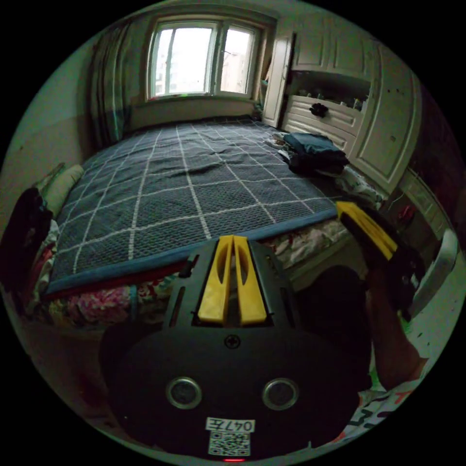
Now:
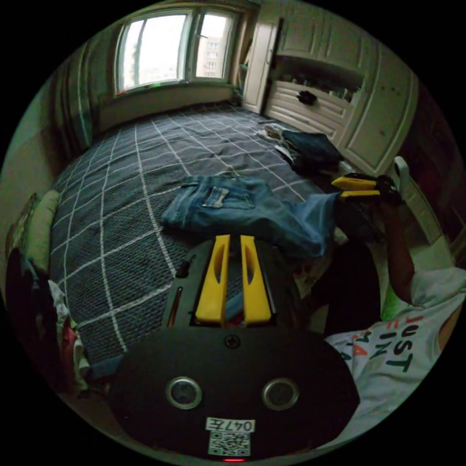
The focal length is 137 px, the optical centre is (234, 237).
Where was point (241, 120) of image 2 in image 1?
[257, 131]
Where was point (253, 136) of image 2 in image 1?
[260, 143]
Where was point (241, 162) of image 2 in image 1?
[236, 159]
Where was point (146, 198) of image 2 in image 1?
[143, 176]
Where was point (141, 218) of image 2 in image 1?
[133, 188]
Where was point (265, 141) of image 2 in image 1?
[271, 147]
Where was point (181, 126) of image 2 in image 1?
[199, 132]
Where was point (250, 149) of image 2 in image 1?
[252, 151]
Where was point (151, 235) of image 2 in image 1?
[133, 198]
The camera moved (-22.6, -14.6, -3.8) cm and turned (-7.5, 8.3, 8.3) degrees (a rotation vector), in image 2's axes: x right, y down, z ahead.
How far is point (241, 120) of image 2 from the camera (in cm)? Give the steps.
Match in image 1: (257, 131)
Lens distortion: too large to triangulate
Depth by eye ~ 144.1 cm
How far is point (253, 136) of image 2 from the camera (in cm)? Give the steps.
Match in image 1: (260, 143)
Lens distortion: too large to triangulate
Depth by eye ~ 110.5 cm
